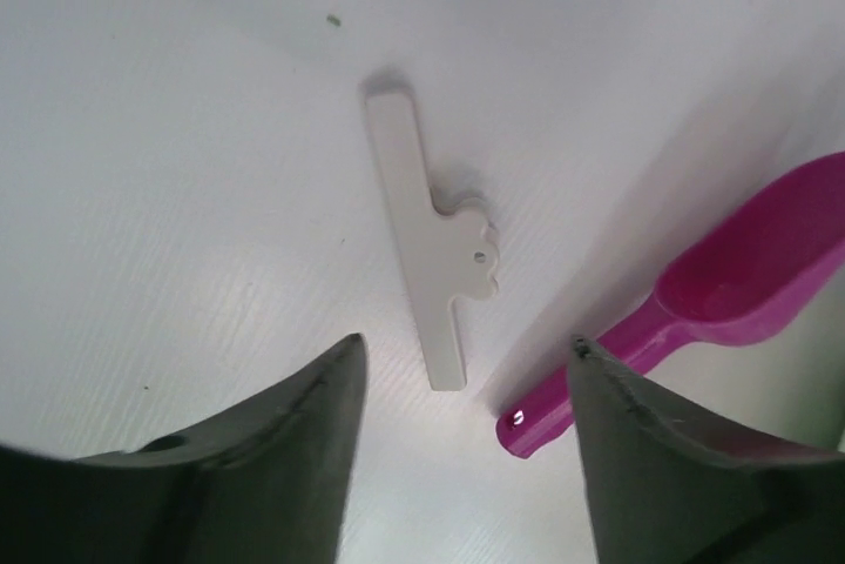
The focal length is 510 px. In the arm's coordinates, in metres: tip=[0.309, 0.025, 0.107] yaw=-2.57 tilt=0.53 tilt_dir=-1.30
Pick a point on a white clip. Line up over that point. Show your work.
White clip: pixel (446, 247)
Going straight down, the gripper lands at: (434, 252)
Error right in the image ≈ 0.005 m
Error up in the image ≈ 0.003 m
Image right, in the arm's axes = (cos(yaw), sin(yaw)) = (cos(-2.57), sin(-2.57)) = (-0.841, -0.541)
Image up, in the arm's axes = (-sin(yaw), cos(yaw)) = (0.541, -0.841)
Move = error right × image right + error up × image up = 0.005 × (-0.841, -0.541) + 0.003 × (0.541, -0.841) = (-0.003, -0.005) m
New position = tip + move = (0.309, 0.025) + (-0.003, -0.005) = (0.306, 0.020) m
Length of the move = √((-0.003)² + (-0.005)²) = 0.006 m
Already lined up (within 0.02 m)? 0.006 < 0.02, so yes
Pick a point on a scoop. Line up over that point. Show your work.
Scoop: pixel (741, 282)
Going straight down, the gripper lands at: (434, 252)
Error right in the image ≈ 0.138 m
Error up in the image ≈ -0.014 m
Image right, in the arm's axes = (cos(yaw), sin(yaw)) = (cos(-2.57), sin(-2.57)) = (-0.841, -0.541)
Image up, in the arm's axes = (-sin(yaw), cos(yaw)) = (0.541, -0.841)
Move = error right × image right + error up × image up = 0.138 × (-0.841, -0.541) + (-0.014) × (0.541, -0.841) = (-0.124, -0.063) m
New position = tip + move = (0.309, 0.025) + (-0.124, -0.063) = (0.185, -0.038) m
Length of the move = √((-0.124)² + (-0.063)²) = 0.139 m
Already lined up (within 0.02 m)? 0.139 ≥ 0.02, so no
